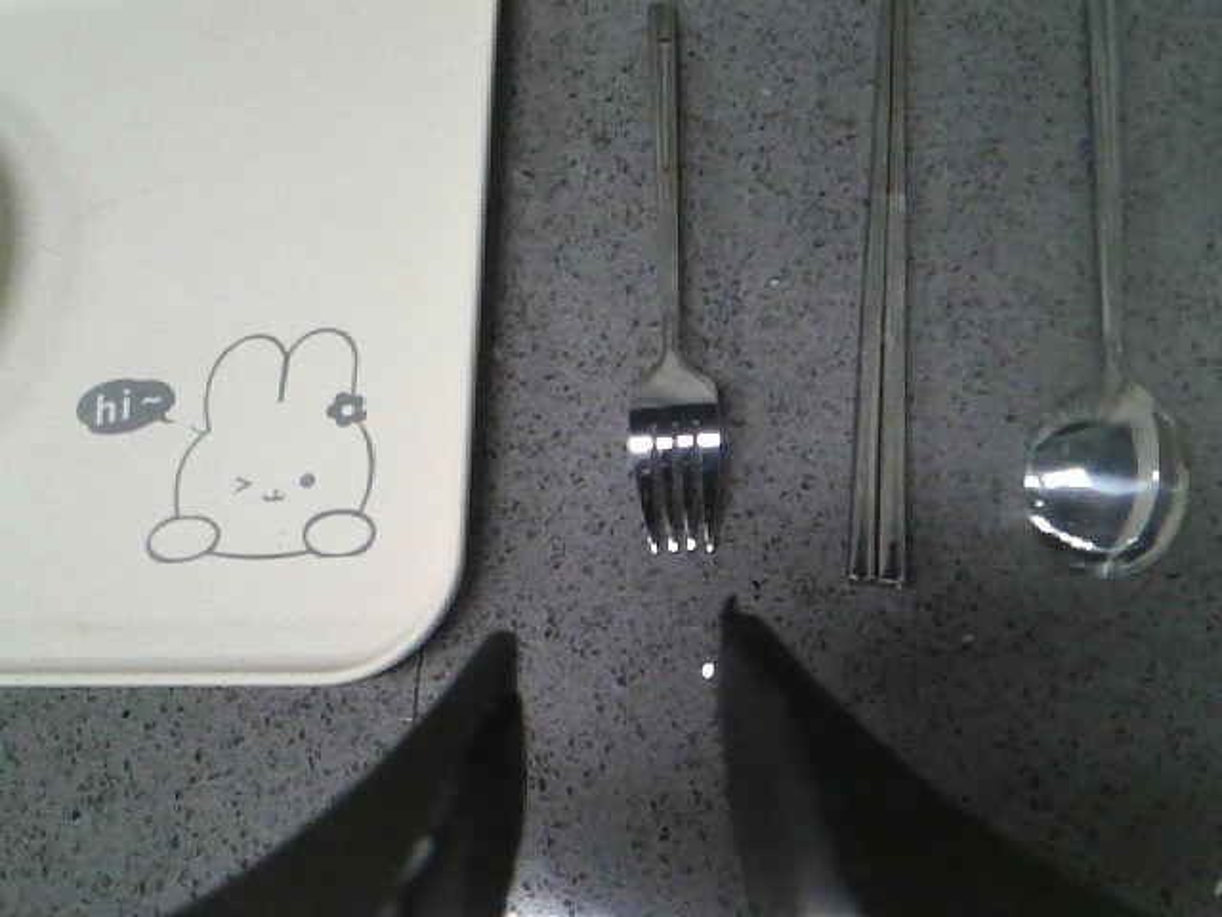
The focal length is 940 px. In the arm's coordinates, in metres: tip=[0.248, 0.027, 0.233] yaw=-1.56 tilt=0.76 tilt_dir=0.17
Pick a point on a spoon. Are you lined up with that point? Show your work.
Spoon: pixel (1104, 482)
Where the gripper would land, going straight down: (705, 760)
Gap right in the picture: about 0.103 m
Gap up in the picture: about 0.064 m
Picture right, in the arm's axes = (cos(yaw), sin(yaw)) = (cos(-1.56), sin(-1.56)) = (0.011, -1.000)
Picture up, in the arm's axes = (-sin(yaw), cos(yaw)) = (1.000, 0.011)
Move = gap right * picture right + gap up * picture up = 0.103 * (0.011, -1.000) + 0.064 * (1.000, 0.011) = (0.065, -0.102) m
New position = tip + move = (0.248, 0.027) + (0.065, -0.102) = (0.313, -0.075) m
Distance to move = sqrt(0.065^2 + (-0.102)^2) = 0.121 m
Lined up (within 0.02 m)? 0.121 >= 0.02, so no
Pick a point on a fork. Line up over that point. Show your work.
Fork: pixel (673, 411)
Where the gripper would land, going straight down: (705, 760)
Gap right in the picture: about -0.004 m
Gap up in the picture: about 0.090 m
Picture right, in the arm's axes = (cos(yaw), sin(yaw)) = (cos(-1.56), sin(-1.56)) = (0.011, -1.000)
Picture up, in the arm's axes = (-sin(yaw), cos(yaw)) = (1.000, 0.011)
Move = gap right * picture right + gap up * picture up = -0.004 * (0.011, -1.000) + 0.090 * (1.000, 0.011) = (0.090, 0.005) m
New position = tip + move = (0.248, 0.027) + (0.090, 0.005) = (0.338, 0.032) m
Distance to move = sqrt(0.090^2 + 0.005^2) = 0.090 m
Lined up before moving (within 0.02 m)? 0.090 >= 0.02, so no
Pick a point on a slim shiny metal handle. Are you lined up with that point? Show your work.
Slim shiny metal handle: pixel (663, 119)
Where the gripper would land, going straight down: (705, 760)
Gap right in the picture: about -0.003 m
Gap up in the picture: about 0.191 m
Picture right, in the arm's axes = (cos(yaw), sin(yaw)) = (cos(-1.56), sin(-1.56)) = (0.011, -1.000)
Picture up, in the arm's axes = (-sin(yaw), cos(yaw)) = (1.000, 0.011)
Move = gap right * picture right + gap up * picture up = -0.003 * (0.011, -1.000) + 0.191 * (1.000, 0.011) = (0.191, 0.005) m
New position = tip + move = (0.248, 0.027) + (0.191, 0.005) = (0.439, 0.032) m
Distance to move = sqrt(0.191^2 + 0.005^2) = 0.191 m
Lined up (within 0.02 m)? 0.191 >= 0.02, so no
